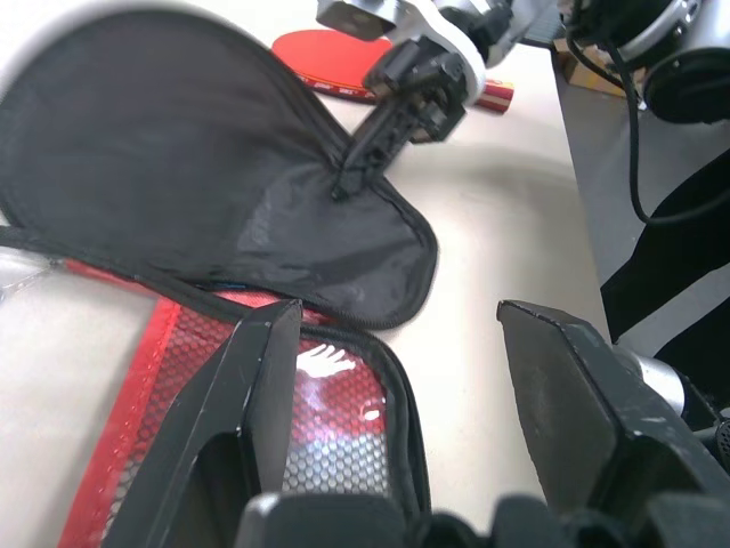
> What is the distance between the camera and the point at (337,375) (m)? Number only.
0.207
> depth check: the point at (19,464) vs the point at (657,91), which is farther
point at (657,91)
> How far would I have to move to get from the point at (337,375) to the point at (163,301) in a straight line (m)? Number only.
0.087
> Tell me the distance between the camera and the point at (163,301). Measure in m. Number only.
0.211
